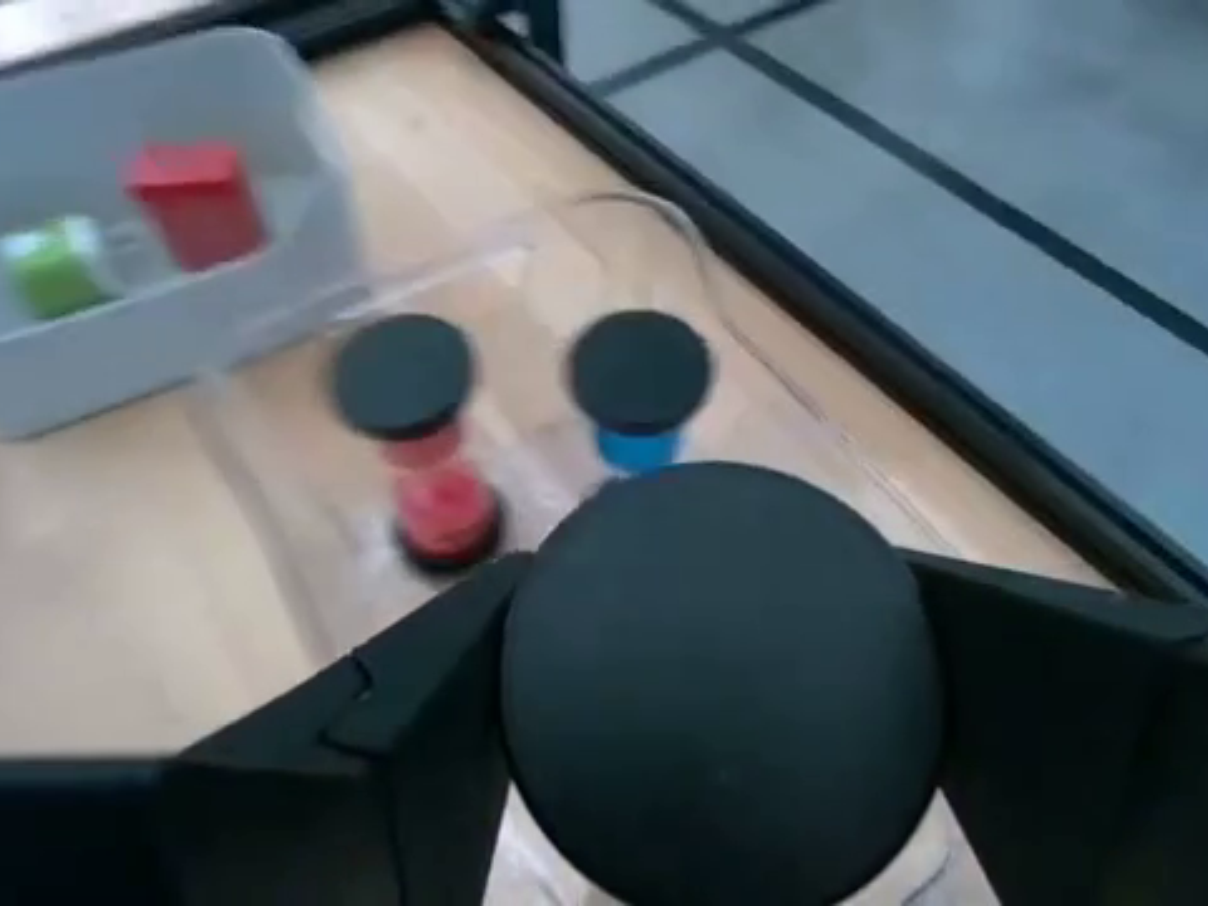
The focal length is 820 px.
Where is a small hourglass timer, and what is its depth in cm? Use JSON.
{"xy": [721, 660], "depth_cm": 8.4}
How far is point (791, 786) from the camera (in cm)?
8.0
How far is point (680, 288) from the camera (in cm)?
41.3
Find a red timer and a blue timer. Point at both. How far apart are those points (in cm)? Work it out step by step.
Red timer: pixel (419, 449), depth ≈ 25.8 cm
Blue timer: pixel (640, 396), depth ≈ 24.4 cm
Gap across the image ≈ 7.1 cm
Depth gap = 25.8 − 24.4 = 1.4 cm
Distance = √(gap across the image² + depth gap²) = √(7.1² + 1.4²) = 7.2 cm
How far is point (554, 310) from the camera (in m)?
0.402
